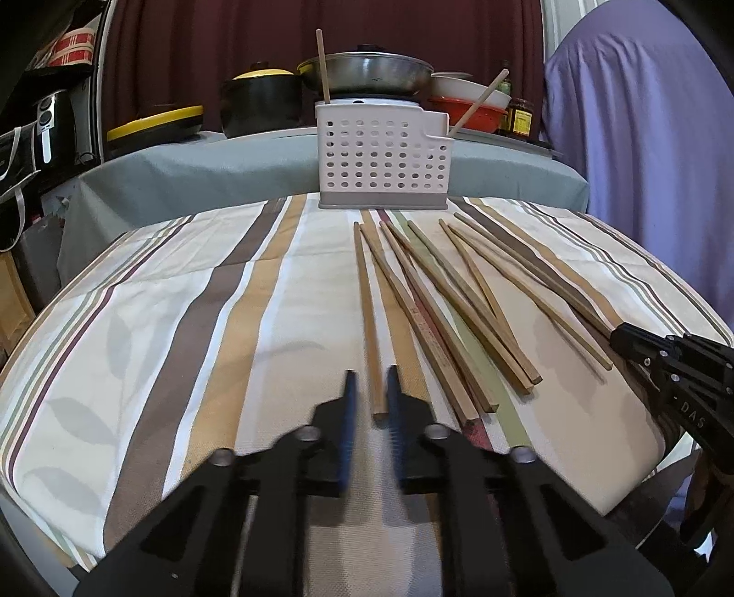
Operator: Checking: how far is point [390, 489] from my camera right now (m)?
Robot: 0.092 metres
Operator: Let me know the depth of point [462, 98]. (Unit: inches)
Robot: 19.8 inches
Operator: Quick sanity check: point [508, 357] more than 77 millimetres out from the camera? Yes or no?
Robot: Yes
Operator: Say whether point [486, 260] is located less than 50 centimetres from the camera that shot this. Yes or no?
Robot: Yes
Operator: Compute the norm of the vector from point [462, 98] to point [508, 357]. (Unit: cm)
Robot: 65.7 centimetres
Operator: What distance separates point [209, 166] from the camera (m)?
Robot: 0.429 metres
